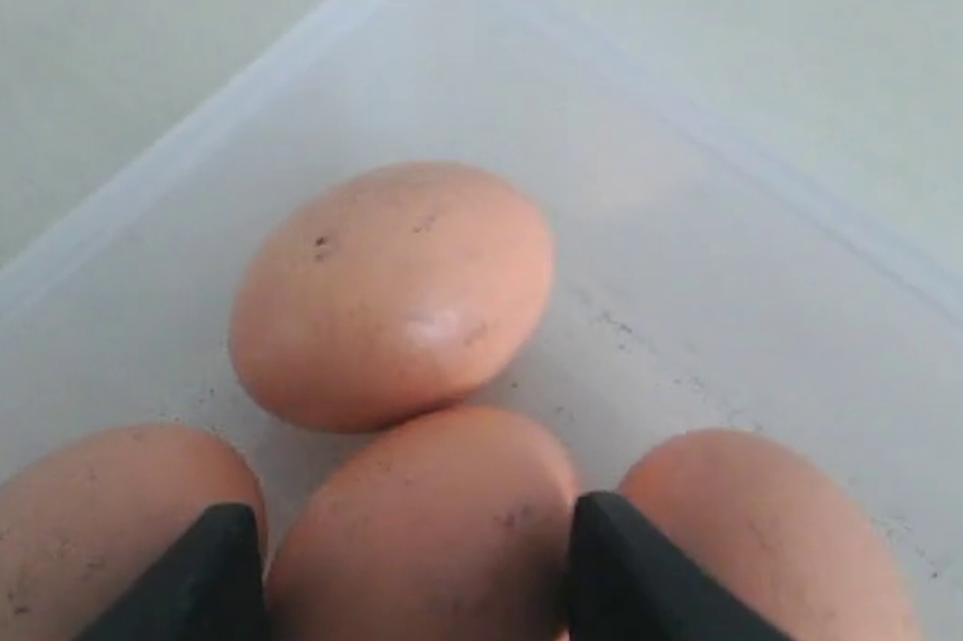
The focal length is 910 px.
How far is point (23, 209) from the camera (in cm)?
18.9
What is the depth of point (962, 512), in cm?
16.2
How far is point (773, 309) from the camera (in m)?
0.178
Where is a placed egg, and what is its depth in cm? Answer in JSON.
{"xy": [398, 290], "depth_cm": 13.2}
